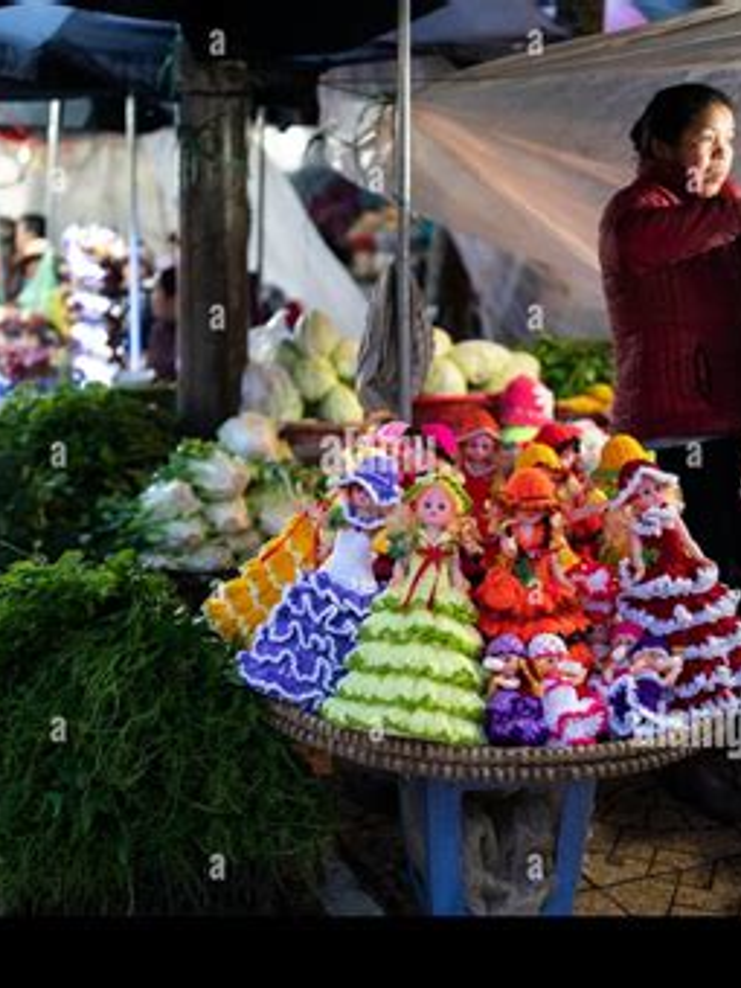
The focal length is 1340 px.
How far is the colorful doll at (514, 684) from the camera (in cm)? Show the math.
Edge pixels: (514, 636), (517, 746)
Actual span ≈ 26.0 cm
Span in the image = √((517 - 514)² + (746 - 636)²) = 110 px
Depth = focal length · actual span / span in the image = 1340 · 26.0 / 110 = 316.7 cm
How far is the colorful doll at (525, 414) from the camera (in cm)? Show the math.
Edge pixels: (514, 376), (514, 453)
Actual span ≈ 34.7 cm
Span in the image = 453 - 376 = 77 px
Depth = focal length · actual span / span in the image = 1340 · 34.7 / 77 = 603.9 cm
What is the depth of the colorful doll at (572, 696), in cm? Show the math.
Edge pixels: (553, 633), (582, 745)
Actual span ≈ 27.1 cm
Span in the image = √((582 - 553)² + (745 - 633)²) = 116 px
Depth = focal length · actual span / span in the image = 1340 · 27.1 / 116 = 313.1 cm
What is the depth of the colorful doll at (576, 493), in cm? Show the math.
Edge pixels: (550, 421), (598, 555)
Actual span ≈ 37.8 cm
Span in the image = √((598 - 550)² + (555 - 421)²) = 142 px
Depth = focal length · actual span / span in the image = 1340 · 37.8 / 142 = 356.7 cm
